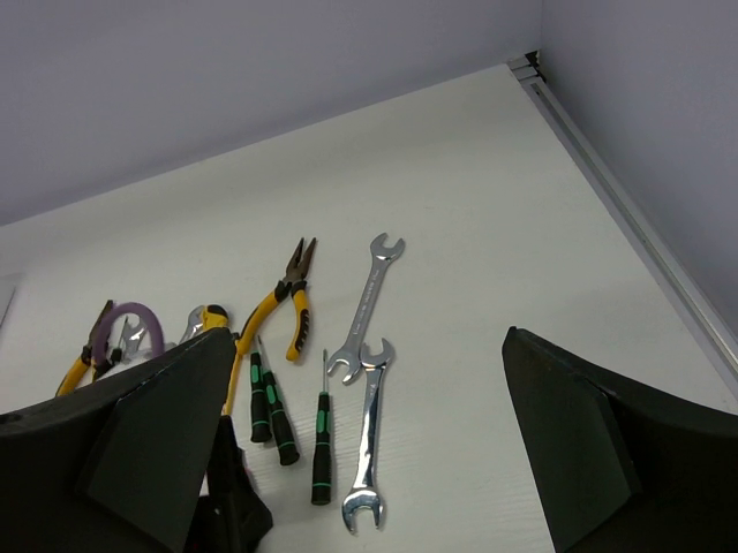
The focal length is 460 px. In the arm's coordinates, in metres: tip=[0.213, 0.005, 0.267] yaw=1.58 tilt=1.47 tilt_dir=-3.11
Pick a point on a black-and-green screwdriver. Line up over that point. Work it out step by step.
Black-and-green screwdriver: at (321, 460)
Spot straight below the gripper: (450, 487)
Error right in the image ~ -0.107 m
Error up in the image ~ 0.024 m
Image right, in the arm's axes = (cos(yaw), sin(yaw)) = (cos(1.58), sin(1.58)) = (-0.009, 1.000)
Image up, in the arm's axes = (-sin(yaw), cos(yaw)) = (-1.000, -0.009)
Move = error right * image right + error up * image up = -0.107 * (-0.009, 1.000) + 0.024 * (-1.000, -0.009) = (-0.023, -0.107) m
New position = tip + move = (0.213, 0.005) + (-0.023, -0.107) = (0.190, -0.102) m
Distance to move = sqrt((-0.023)**2 + (-0.107)**2) = 0.109 m
Lined up before moving (within 0.02 m)? 0.109 >= 0.02, so no
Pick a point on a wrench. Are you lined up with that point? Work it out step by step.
Wrench: at (383, 256)
Spot straight below the gripper: (450, 487)
Error right in the image ~ -0.050 m
Error up in the image ~ 0.241 m
Image right, in the arm's axes = (cos(yaw), sin(yaw)) = (cos(1.58), sin(1.58)) = (-0.009, 1.000)
Image up, in the arm's axes = (-sin(yaw), cos(yaw)) = (-1.000, -0.009)
Move = error right * image right + error up * image up = -0.050 * (-0.009, 1.000) + 0.241 * (-1.000, -0.009) = (-0.241, -0.052) m
New position = tip + move = (0.213, 0.005) + (-0.241, -0.052) = (-0.028, -0.047) m
Distance to move = sqrt((-0.241)**2 + (-0.052)**2) = 0.247 m
Lined up (within 0.02 m)? 0.247 >= 0.02, so no
